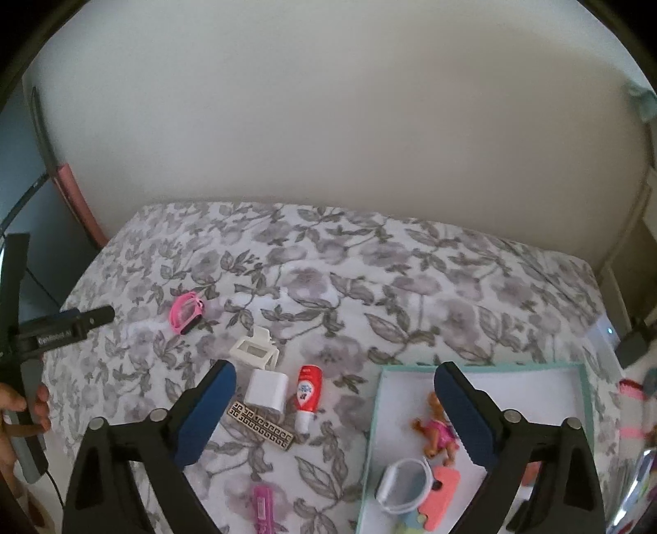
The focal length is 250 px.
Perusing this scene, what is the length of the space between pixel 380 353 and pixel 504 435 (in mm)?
234

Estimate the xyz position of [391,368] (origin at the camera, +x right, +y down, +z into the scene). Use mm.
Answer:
(61, 82, 250)

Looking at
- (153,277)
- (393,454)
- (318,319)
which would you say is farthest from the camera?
(153,277)

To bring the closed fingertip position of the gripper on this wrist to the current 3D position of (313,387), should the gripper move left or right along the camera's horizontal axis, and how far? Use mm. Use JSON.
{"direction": "left", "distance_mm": 22}

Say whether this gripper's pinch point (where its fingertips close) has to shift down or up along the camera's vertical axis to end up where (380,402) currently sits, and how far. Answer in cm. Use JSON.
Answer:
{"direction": "down", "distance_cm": 8.4}

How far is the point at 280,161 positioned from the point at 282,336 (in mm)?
356

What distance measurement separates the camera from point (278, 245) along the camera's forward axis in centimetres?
42.5

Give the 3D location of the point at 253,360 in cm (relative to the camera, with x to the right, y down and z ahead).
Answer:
(-8.9, 7.9, 26.8)

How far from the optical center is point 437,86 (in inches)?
10.78

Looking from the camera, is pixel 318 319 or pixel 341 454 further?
pixel 318 319

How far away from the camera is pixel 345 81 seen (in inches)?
12.26

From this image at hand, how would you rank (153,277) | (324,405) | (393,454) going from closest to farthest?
1. (393,454)
2. (324,405)
3. (153,277)

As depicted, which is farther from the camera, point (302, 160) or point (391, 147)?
point (302, 160)

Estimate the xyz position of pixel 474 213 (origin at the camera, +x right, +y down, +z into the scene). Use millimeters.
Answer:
(267, -144, 411)

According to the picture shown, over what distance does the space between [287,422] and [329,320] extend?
0.14 metres

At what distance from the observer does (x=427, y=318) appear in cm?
30.7

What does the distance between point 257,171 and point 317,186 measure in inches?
5.66

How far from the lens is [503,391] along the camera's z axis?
23.1 centimetres

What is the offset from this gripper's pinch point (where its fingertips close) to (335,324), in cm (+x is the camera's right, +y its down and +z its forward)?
(0.1, 0.7, 18.9)

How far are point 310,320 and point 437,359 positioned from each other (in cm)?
16.7

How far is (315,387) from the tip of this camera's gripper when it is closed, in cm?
14.3

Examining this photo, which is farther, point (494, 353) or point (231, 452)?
point (494, 353)

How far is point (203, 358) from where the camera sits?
0.30m

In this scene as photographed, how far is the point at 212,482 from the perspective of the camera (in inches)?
7.91

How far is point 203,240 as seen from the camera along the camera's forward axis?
467mm

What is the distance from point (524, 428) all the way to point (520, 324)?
0.29 m

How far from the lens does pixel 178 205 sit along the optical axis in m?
0.60
